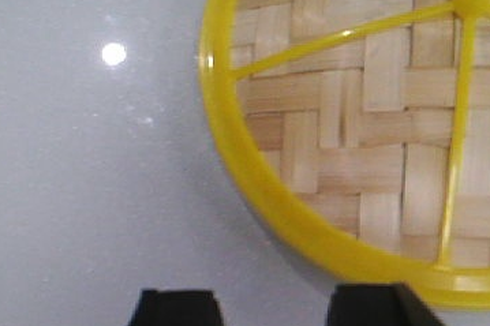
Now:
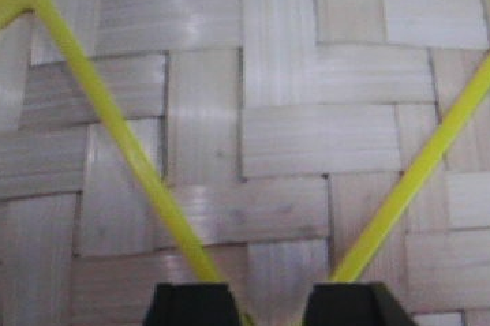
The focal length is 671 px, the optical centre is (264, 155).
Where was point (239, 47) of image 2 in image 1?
out of view
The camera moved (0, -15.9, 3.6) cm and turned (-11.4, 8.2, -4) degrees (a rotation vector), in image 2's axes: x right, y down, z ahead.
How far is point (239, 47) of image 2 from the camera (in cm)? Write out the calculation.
In image 1: out of view, so can't triangulate
Depth by eye ≈ 15.3 cm
